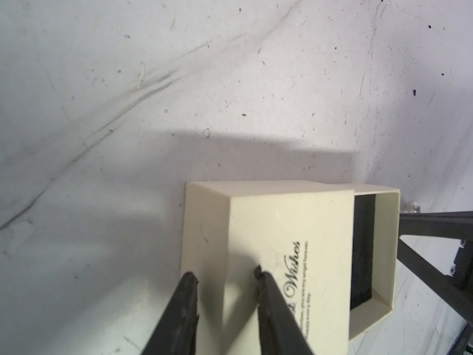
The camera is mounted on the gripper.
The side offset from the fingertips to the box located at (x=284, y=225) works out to 2 cm right.
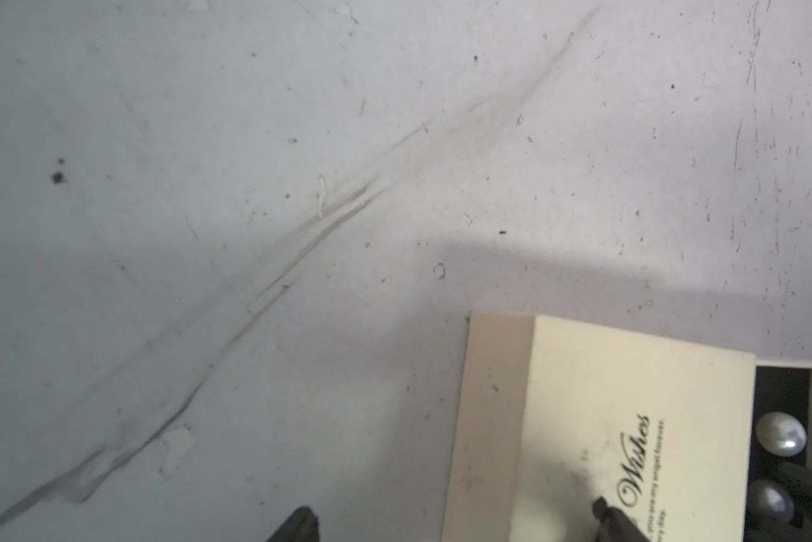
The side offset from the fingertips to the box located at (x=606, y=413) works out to 4 cm right.
